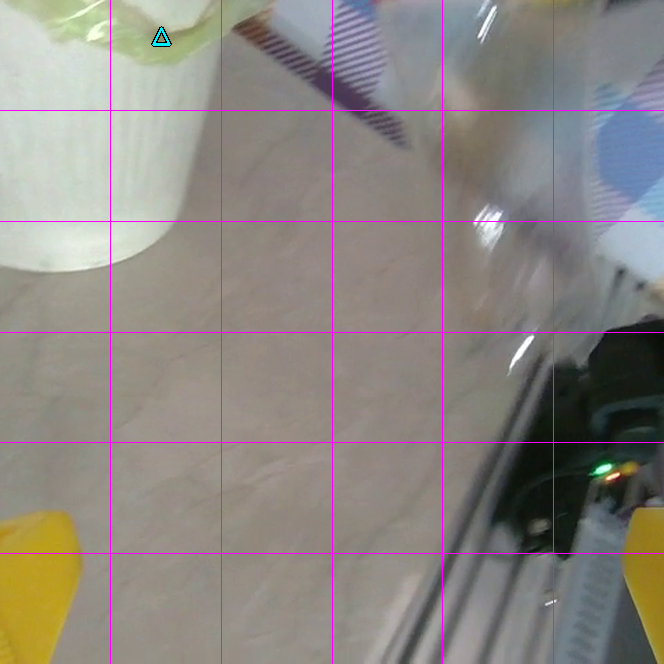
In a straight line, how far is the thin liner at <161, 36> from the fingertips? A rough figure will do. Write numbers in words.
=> Thirty centimetres.
